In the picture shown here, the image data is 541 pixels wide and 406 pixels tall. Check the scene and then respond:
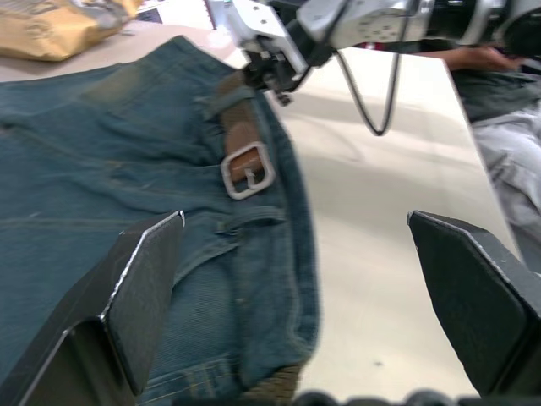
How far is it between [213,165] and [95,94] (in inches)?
9.01

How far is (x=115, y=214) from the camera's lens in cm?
27.2

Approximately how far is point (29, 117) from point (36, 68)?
171 mm

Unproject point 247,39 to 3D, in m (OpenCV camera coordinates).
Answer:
(-0.020, -0.141, 0.296)

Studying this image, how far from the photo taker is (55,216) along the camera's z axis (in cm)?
26.9

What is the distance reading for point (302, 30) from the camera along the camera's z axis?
311 millimetres

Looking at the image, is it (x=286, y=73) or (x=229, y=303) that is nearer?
(x=229, y=303)

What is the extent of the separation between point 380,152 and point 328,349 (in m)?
0.231

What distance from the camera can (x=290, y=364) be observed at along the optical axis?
17.8 centimetres

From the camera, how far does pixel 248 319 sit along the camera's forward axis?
0.651 feet

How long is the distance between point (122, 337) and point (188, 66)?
1.572 feet

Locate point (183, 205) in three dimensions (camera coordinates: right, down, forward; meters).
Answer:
(-0.073, 0.006, 0.280)

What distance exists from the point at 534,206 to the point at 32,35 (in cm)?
108.8

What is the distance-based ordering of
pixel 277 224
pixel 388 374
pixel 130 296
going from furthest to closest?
pixel 277 224, pixel 388 374, pixel 130 296

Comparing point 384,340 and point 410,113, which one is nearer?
point 384,340

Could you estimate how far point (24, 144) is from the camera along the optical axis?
0.343m

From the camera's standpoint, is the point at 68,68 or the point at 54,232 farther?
the point at 68,68

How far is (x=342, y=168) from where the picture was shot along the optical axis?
332mm

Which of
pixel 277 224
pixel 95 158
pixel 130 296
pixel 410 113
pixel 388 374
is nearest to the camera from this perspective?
pixel 130 296

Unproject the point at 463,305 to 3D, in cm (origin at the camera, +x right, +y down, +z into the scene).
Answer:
(4.4, 2.4, 7.4)

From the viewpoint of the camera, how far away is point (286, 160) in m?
0.305

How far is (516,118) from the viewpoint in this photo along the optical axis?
0.903m
